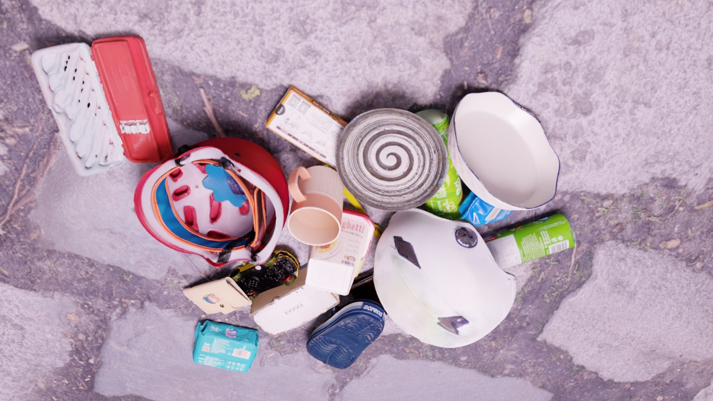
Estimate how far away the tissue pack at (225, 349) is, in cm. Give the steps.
Opposite edges: (194, 337), (257, 350)
Actual size ≈ 13.2 cm
Size in the image = sqrt((257 - 194)^2 + (350 - 337)^2) = 64 px
Focal length ≈ 510 px
Distance from the camera = focal length * actual size / size in the image = 510 * 13.2 / 64 = 105.2 cm
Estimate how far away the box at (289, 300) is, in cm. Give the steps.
Opposite edges: (268, 333), (332, 293)
Actual size ≈ 14.7 cm
Size in the image = sqrt((332 - 268)^2 + (333 - 293)^2) = 75 px
Distance from the camera = focal length * actual size / size in the image = 510 * 14.7 / 75 = 100.0 cm
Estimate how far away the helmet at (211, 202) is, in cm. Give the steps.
Opposite edges: (133, 202), (289, 202)
Actual size ≈ 25.1 cm
Size in the image = 289 - 133 = 156 px
Distance from the camera = focal length * actual size / size in the image = 510 * 25.1 / 156 = 82.1 cm
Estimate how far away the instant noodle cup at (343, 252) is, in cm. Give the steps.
Opposite edges: (358, 212), (321, 290)
Actual size ≈ 14.9 cm
Size in the image = sqrt((358 - 321)^2 + (290 - 212)^2) = 86 px
Distance from the camera = focal length * actual size / size in the image = 510 * 14.9 / 86 = 88.4 cm
